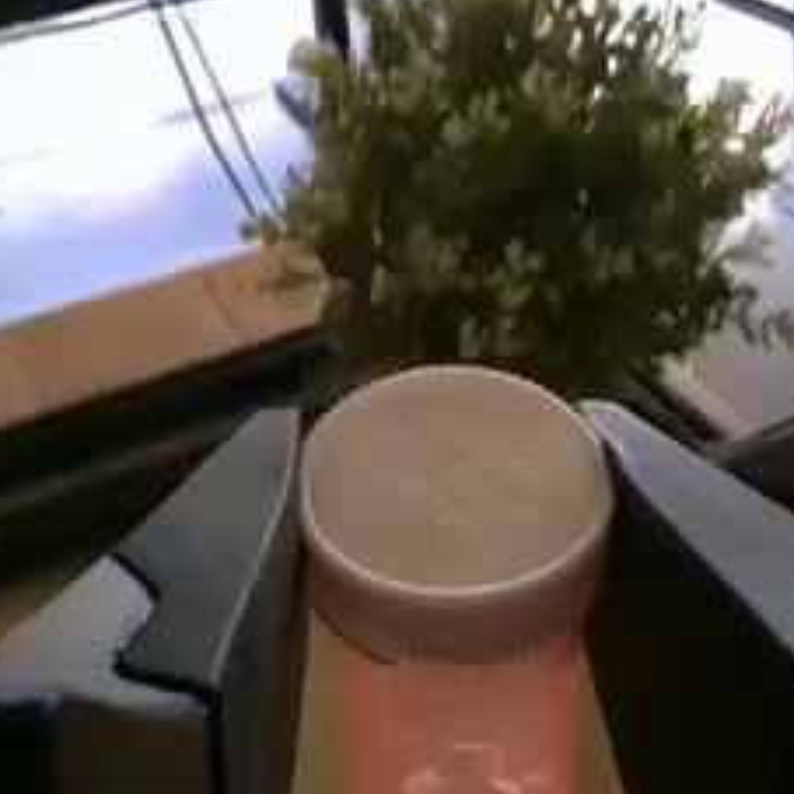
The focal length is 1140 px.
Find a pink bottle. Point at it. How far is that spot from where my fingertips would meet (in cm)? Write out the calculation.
Where the fingertips would meet: at (448, 450), depth ≈ 10.9 cm
Pink bottle: at (449, 470), depth ≈ 9.3 cm
Ahead = object depth − fingertip depth = 9.3 − 10.9 = -1.6 cm
Right of the fingertips ≈ -0.1 cm
Down from the fingertips ≈ -0.1 cm
Total distance = √(ahead² + right² + down²) = √((-1.6)² + (-0.1)² + (-0.1)²) = 1.6 cm
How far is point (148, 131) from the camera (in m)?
2.84
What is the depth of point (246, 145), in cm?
268.8
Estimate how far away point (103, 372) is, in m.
0.55
